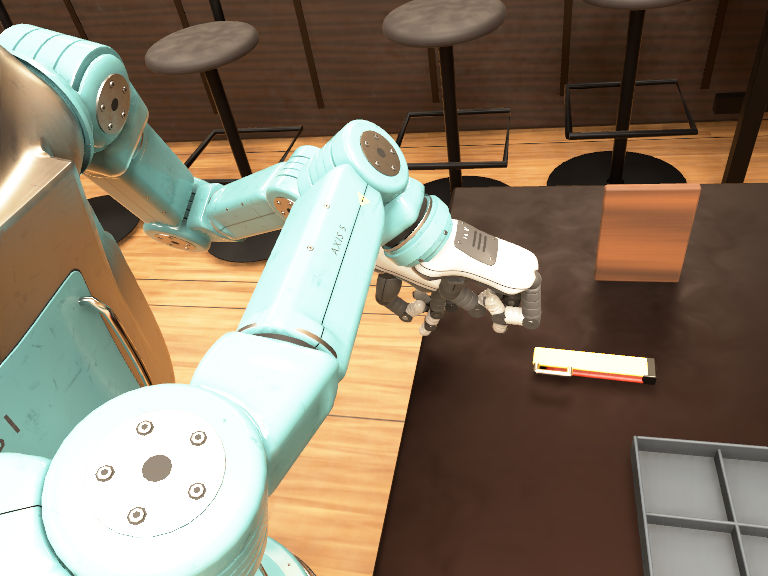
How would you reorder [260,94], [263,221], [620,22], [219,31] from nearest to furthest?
1. [263,221]
2. [219,31]
3. [620,22]
4. [260,94]

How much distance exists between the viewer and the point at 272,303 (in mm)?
333

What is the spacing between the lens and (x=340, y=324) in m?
0.349

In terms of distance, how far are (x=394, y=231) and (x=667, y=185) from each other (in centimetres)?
36.8

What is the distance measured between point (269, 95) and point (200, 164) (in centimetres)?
46.1

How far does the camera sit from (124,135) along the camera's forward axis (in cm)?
58.5

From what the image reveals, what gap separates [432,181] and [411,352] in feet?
2.864

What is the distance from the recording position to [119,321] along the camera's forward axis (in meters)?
0.507

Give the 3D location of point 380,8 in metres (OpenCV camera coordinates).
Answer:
(-0.014, -1.111, 2.341)

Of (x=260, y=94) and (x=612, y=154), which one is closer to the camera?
(x=612, y=154)

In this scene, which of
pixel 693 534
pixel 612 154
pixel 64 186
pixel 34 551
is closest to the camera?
pixel 34 551

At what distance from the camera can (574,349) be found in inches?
26.84

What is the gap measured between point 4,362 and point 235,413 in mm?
236

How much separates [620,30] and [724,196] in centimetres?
165.6

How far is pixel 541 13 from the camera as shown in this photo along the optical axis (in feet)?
7.333

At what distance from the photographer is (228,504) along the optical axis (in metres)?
0.246

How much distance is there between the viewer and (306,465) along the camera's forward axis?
1.478 m

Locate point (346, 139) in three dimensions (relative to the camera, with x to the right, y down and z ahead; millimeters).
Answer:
(-27, -108, 430)

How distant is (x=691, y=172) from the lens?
7.079ft

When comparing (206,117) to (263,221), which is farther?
(206,117)

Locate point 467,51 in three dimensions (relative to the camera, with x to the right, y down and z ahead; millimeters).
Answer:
(338, -958, 2387)

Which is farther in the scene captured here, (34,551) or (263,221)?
(263,221)

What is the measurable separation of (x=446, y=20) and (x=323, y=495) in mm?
1278
